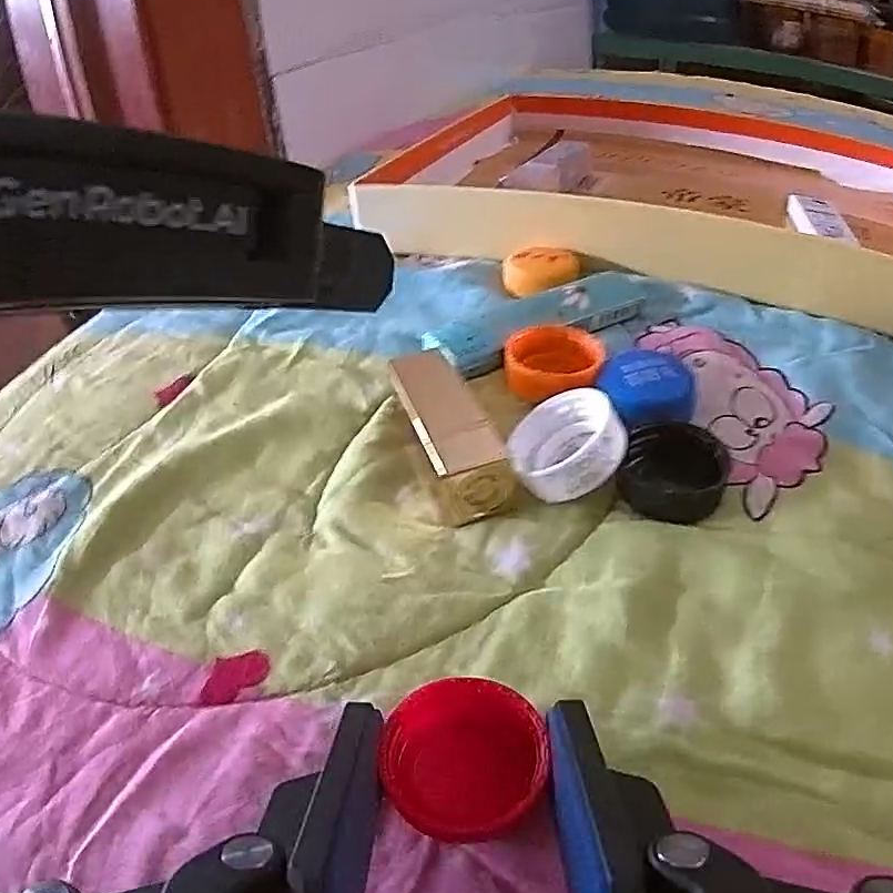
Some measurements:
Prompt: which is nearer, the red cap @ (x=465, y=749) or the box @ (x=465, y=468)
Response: the red cap

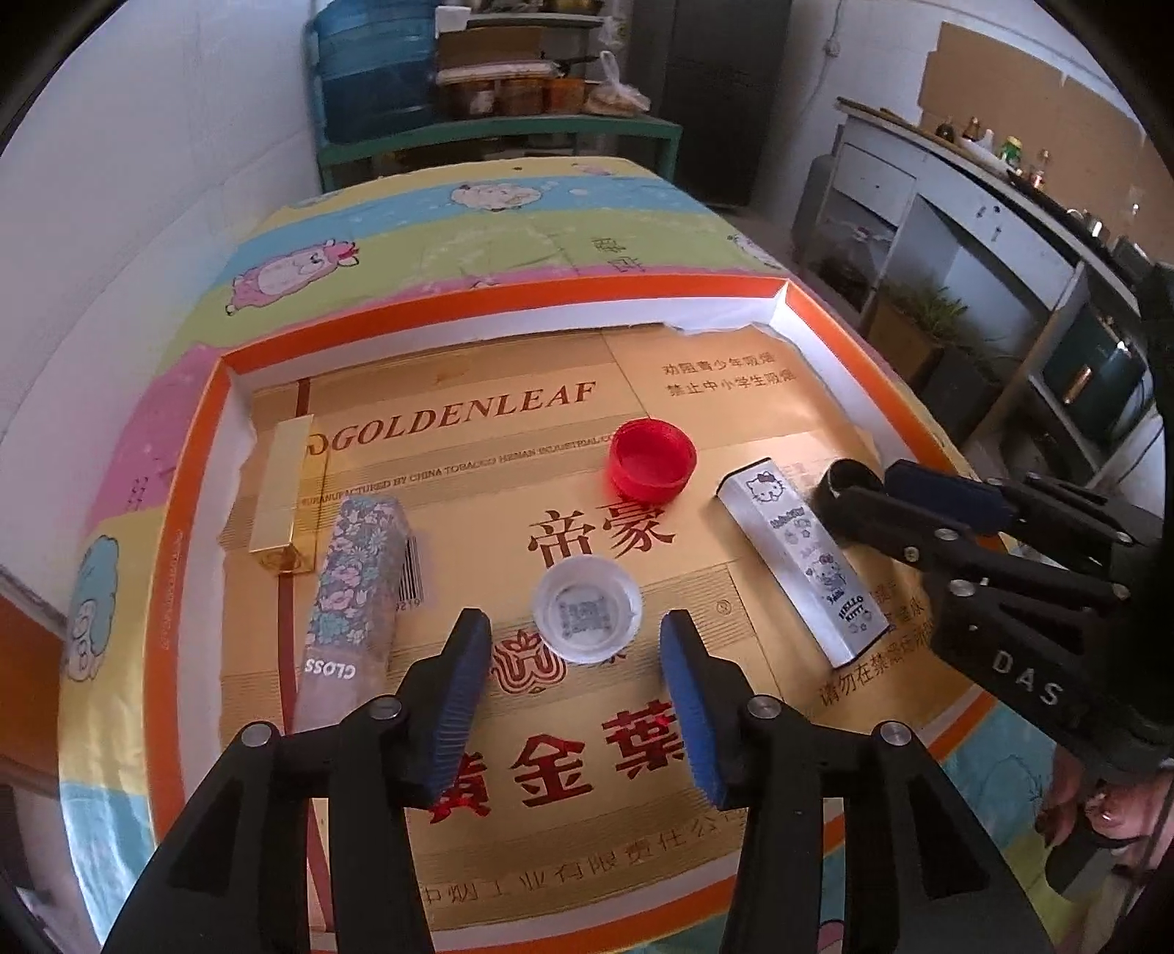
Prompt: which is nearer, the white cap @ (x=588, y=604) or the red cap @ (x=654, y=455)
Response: the white cap

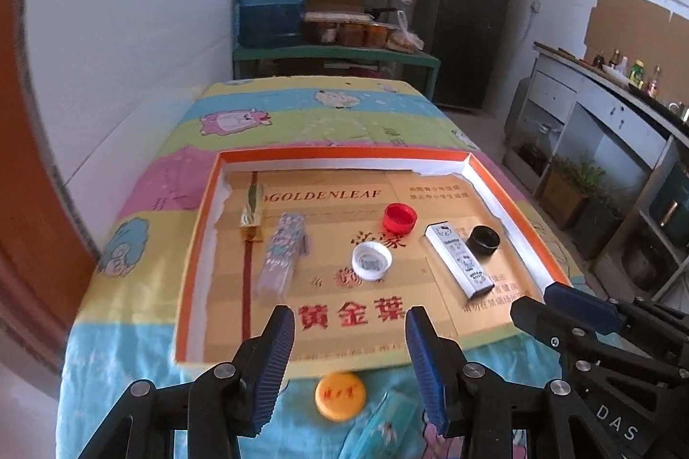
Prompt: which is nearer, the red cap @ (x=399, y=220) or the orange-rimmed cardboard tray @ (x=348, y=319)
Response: the orange-rimmed cardboard tray

